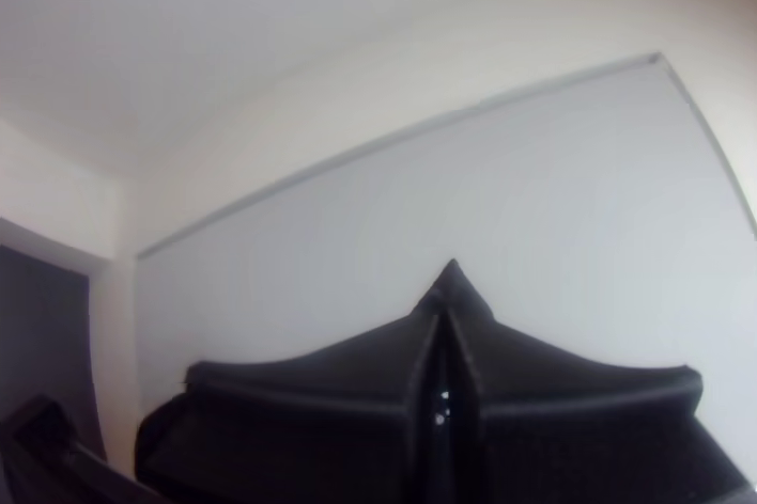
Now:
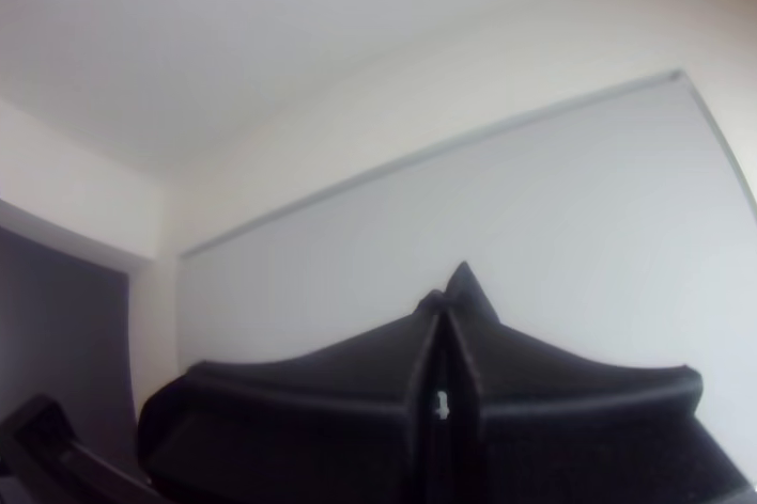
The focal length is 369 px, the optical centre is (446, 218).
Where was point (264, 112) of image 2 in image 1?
[224, 102]
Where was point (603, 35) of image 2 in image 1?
[579, 20]
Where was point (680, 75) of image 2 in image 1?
[659, 57]
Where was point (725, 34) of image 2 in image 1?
[705, 22]
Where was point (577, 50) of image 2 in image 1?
[552, 34]
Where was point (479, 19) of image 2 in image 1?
[449, 4]
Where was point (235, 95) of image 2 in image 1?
[195, 84]
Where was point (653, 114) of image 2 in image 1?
[633, 99]
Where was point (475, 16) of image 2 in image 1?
[445, 0]
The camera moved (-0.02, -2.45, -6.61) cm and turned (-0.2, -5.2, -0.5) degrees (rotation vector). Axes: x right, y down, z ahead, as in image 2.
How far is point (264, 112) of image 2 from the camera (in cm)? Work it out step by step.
Same point in image 1: (224, 102)
Lens distortion: too large to triangulate
Depth by eye ≈ 117.7 cm
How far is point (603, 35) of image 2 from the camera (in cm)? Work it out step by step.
Same point in image 1: (579, 20)
Lens distortion: too large to triangulate
Depth by eye ≈ 87.9 cm
